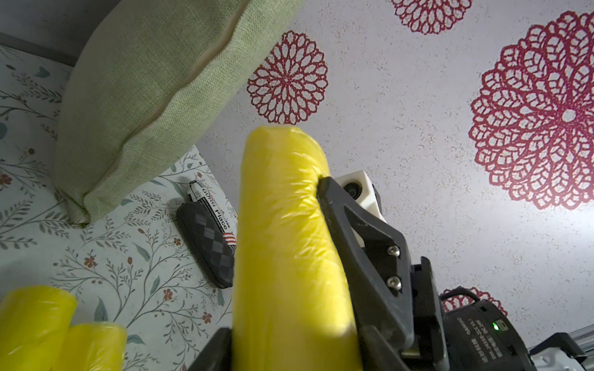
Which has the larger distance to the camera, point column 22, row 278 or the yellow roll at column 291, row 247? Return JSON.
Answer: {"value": "point column 22, row 278"}
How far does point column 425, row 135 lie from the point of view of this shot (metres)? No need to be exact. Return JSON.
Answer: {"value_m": 0.59}
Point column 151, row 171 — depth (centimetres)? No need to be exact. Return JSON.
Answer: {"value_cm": 32}
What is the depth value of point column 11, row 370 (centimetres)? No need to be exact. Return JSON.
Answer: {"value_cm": 18}
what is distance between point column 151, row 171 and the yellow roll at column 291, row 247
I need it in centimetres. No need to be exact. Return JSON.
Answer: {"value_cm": 29}
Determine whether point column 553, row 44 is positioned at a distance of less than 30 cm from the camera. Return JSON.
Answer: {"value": false}
